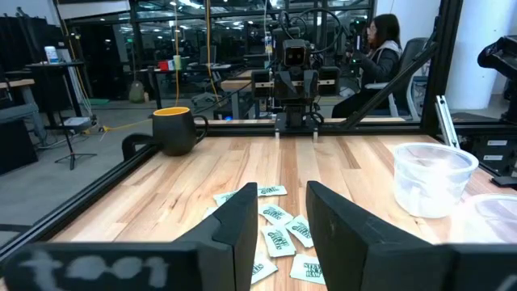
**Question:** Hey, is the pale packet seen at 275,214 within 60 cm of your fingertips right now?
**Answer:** Yes.

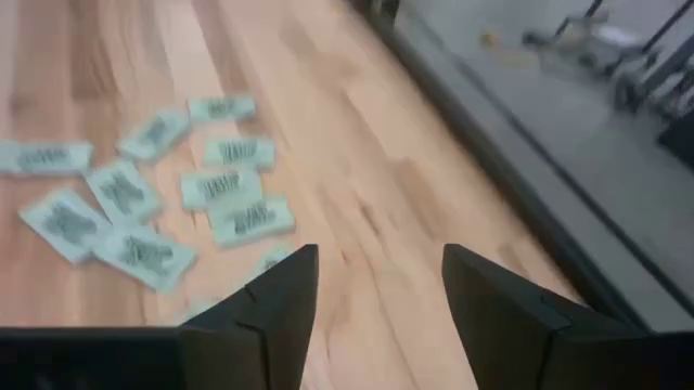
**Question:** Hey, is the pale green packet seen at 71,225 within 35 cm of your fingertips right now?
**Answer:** Yes.

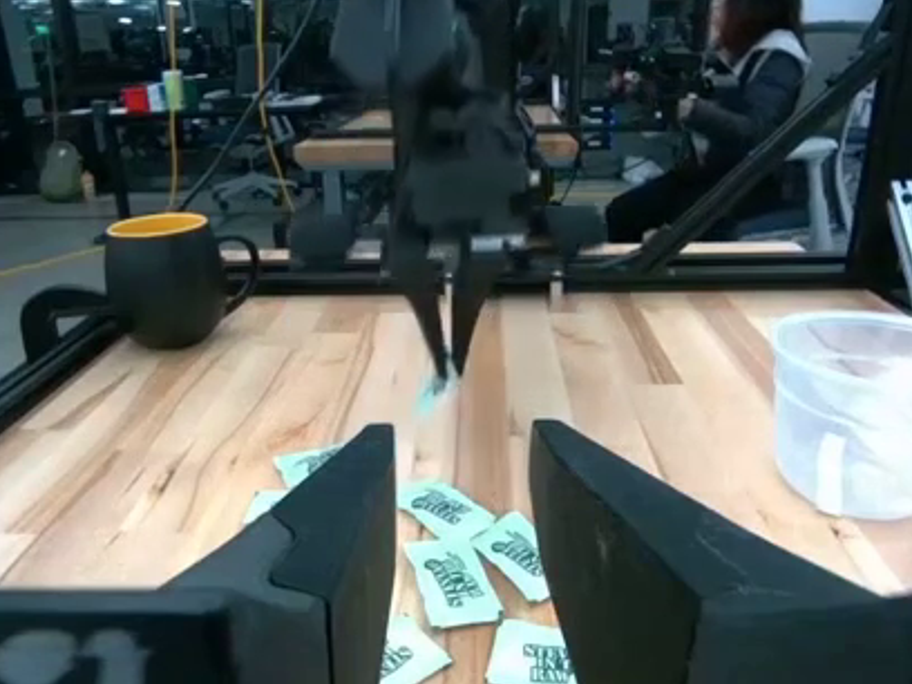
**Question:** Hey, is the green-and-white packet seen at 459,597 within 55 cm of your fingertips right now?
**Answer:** Yes.

